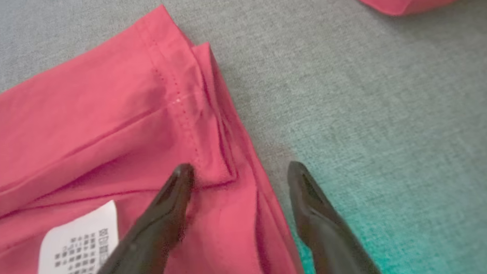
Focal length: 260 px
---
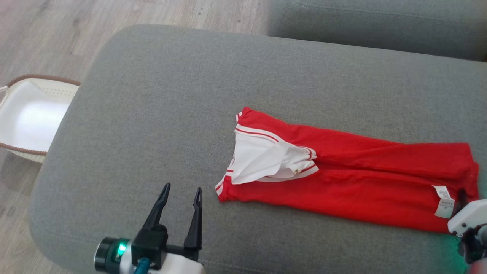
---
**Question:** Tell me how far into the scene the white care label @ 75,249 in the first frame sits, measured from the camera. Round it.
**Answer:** 8 cm

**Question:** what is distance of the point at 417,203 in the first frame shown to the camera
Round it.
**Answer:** 9 cm

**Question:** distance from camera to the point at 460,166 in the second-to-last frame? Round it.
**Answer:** 9 cm

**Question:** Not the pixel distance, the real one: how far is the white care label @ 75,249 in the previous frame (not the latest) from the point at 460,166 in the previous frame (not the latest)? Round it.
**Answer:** 14 cm

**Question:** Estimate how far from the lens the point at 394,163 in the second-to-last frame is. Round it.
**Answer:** 10 cm

